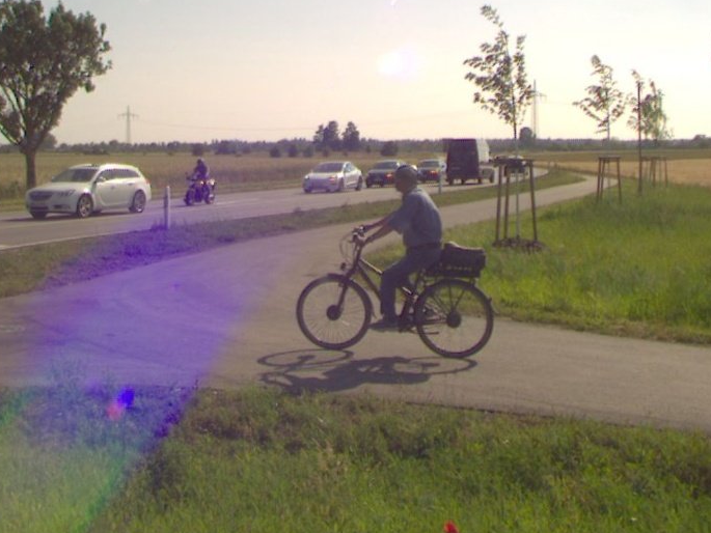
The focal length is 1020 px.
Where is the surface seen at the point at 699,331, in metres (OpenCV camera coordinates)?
(3.64, 0.64, 11.49)

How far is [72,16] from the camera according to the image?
152 ft

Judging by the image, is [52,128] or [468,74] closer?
[468,74]

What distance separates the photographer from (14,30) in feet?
147

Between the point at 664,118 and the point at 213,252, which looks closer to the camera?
the point at 213,252

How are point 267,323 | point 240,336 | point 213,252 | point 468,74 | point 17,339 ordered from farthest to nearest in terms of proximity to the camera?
point 468,74 > point 213,252 > point 267,323 > point 240,336 > point 17,339

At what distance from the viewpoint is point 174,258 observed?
18457mm

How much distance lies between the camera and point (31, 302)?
12058mm

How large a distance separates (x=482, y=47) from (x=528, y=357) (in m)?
12.9

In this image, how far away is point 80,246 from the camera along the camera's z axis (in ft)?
61.4

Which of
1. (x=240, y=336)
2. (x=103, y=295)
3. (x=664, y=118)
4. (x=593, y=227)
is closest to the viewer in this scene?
(x=240, y=336)

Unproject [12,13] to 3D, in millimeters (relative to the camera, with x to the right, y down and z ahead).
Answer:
(-15986, -11278, 45451)

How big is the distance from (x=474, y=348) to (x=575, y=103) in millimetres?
25447

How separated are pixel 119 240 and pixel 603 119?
63.2 feet

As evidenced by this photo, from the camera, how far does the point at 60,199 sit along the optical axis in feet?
92.3

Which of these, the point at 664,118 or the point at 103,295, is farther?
the point at 664,118

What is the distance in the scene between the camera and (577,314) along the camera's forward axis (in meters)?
12.5

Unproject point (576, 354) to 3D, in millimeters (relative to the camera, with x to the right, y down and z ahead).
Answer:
(2058, 774, 10024)

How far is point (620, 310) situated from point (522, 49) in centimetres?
1034

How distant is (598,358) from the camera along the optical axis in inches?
388

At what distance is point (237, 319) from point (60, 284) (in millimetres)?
4124

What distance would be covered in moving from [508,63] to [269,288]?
957 cm

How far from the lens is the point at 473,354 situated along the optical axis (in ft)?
31.6
